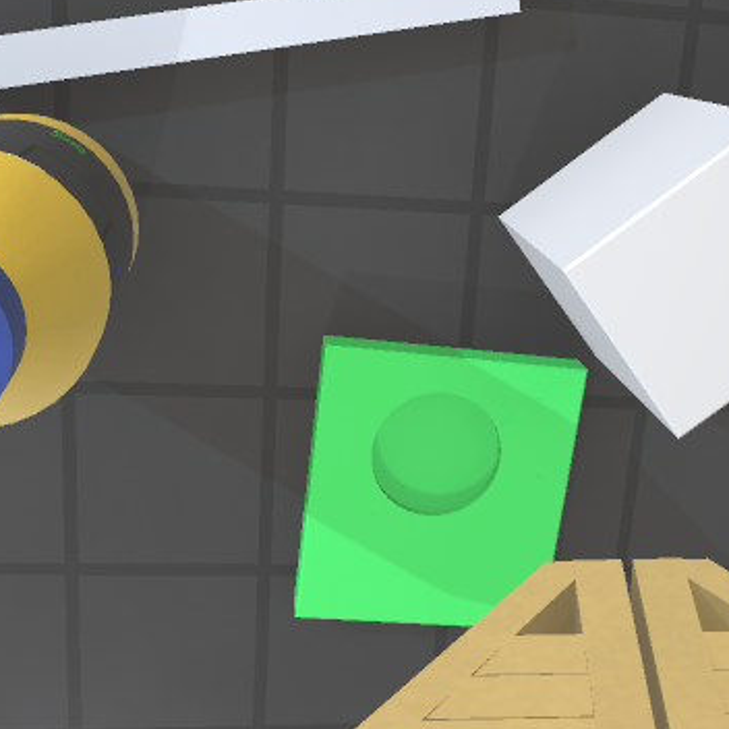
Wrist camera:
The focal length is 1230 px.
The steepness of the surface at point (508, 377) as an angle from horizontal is 0°.
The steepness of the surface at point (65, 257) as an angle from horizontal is 61°.
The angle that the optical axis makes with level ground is 73°.
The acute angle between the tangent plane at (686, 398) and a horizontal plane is 0°.
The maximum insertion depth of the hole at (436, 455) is 0.003 m.
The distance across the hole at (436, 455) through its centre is 0.034 m.
